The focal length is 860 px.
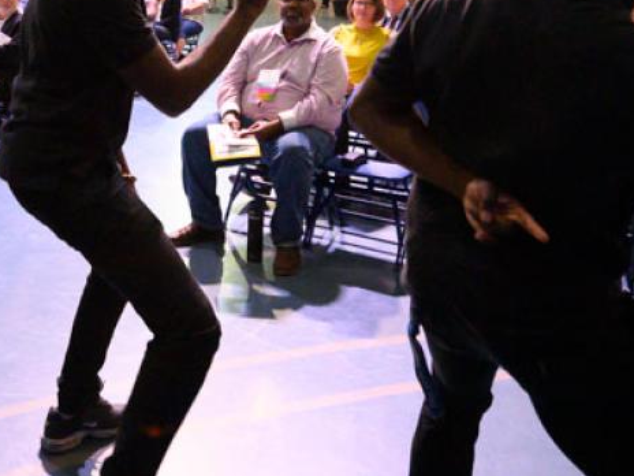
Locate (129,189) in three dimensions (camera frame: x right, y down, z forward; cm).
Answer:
(-45, -11, 198)

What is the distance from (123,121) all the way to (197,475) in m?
1.14

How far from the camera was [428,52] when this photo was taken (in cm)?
143

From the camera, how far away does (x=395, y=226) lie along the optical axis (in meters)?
4.82

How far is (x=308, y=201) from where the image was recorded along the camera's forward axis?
4.37 metres

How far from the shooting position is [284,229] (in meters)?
4.29

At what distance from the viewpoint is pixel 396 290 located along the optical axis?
165 inches

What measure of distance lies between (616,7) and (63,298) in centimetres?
290

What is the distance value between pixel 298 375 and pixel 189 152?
173 cm

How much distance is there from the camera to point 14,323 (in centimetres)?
339

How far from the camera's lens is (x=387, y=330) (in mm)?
3734

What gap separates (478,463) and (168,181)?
3453 millimetres

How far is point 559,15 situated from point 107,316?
1563mm

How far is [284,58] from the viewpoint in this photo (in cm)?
460

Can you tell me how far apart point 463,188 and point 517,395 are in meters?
2.05

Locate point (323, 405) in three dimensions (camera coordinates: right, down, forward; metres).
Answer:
(0.00, 0.56, 3.04)

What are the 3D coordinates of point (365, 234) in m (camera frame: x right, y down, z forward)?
(0.25, -0.03, 5.03)

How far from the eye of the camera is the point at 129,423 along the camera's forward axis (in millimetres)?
1967
